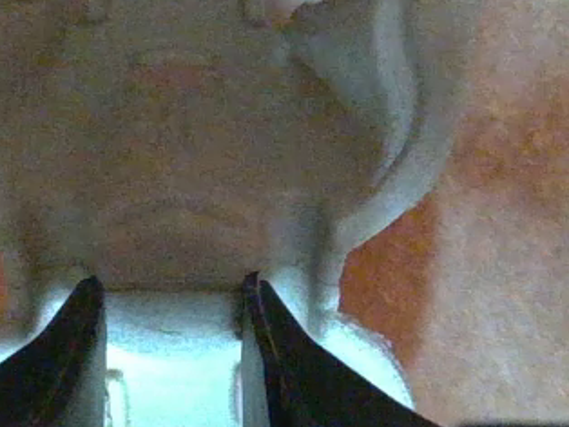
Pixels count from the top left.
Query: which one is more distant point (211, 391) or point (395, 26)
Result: point (211, 391)
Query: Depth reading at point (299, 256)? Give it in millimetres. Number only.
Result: 148
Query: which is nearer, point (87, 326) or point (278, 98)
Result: point (87, 326)
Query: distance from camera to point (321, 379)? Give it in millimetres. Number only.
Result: 93
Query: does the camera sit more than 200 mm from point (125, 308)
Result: no
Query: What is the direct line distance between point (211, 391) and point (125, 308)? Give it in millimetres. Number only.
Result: 27
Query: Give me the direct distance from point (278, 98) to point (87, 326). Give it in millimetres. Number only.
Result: 67
